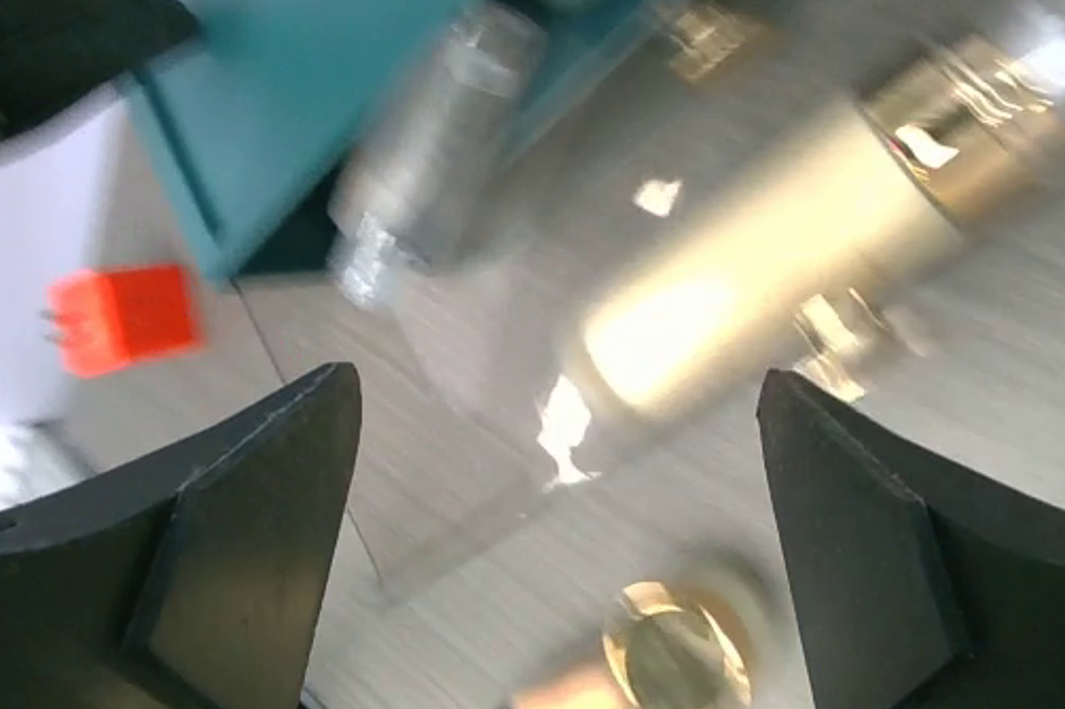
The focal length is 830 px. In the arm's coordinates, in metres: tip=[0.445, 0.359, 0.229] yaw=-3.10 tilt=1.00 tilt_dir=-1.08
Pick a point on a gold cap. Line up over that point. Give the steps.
Gold cap: at (778, 257)
Where the gripper would land: (742, 349)
Error right in the picture ≈ 0.012 m
Error up in the picture ≈ 0.025 m
Picture right, in the arm's axes = (cos(yaw), sin(yaw)) = (cos(-3.10), sin(-3.10)) = (-0.999, -0.042)
Picture up, in the arm's axes = (-sin(yaw), cos(yaw)) = (0.042, -0.999)
Move = error right × picture right + error up × picture up = 0.012 × (-0.999, -0.042) + 0.025 × (0.042, -0.999) = (-0.011, -0.025) m
Goal = tip + move = (0.445, 0.359) + (-0.011, -0.025) = (0.434, 0.334) m
Distance to move = √((-0.011)² + (-0.025)²) = 0.027 m
Lined up already (within 0.02 m)? 0.027 ≥ 0.02, so no
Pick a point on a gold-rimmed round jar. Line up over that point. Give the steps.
Gold-rimmed round jar: at (672, 659)
Where the gripper would land: (742, 349)
Error right in the picture ≈ -0.058 m
Error up in the picture ≈ -0.130 m
Picture right, in the arm's axes = (cos(yaw), sin(yaw)) = (cos(-3.10), sin(-3.10)) = (-0.999, -0.042)
Picture up, in the arm's axes = (-sin(yaw), cos(yaw)) = (0.042, -0.999)
Move = error right × picture right + error up × picture up = -0.058 × (-0.999, -0.042) + (-0.130) × (0.042, -0.999) = (0.052, 0.132) m
Goal = tip + move = (0.445, 0.359) + (0.052, 0.132) = (0.497, 0.491) m
Distance to move = √(0.052² + 0.132²) = 0.142 m
Lined up already (within 0.02 m)? 0.142 ≥ 0.02, so no
